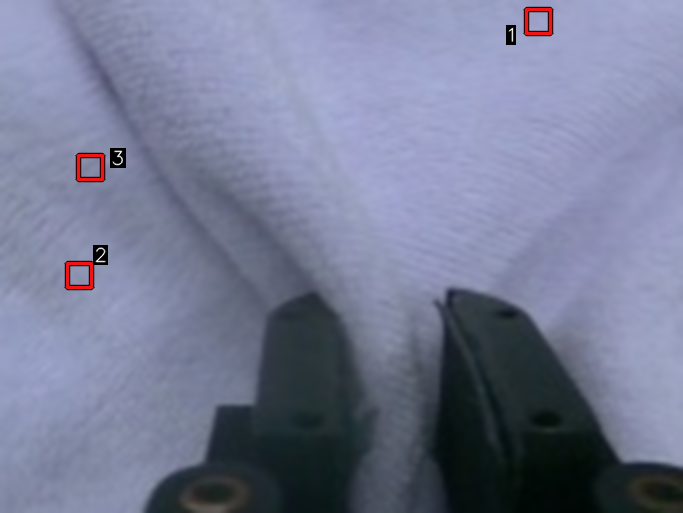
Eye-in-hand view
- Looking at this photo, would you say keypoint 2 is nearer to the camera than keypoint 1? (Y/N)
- Y
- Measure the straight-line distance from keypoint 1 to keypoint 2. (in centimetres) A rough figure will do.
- 9 centimeters
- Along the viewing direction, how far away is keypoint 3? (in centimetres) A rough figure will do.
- 11 centimeters
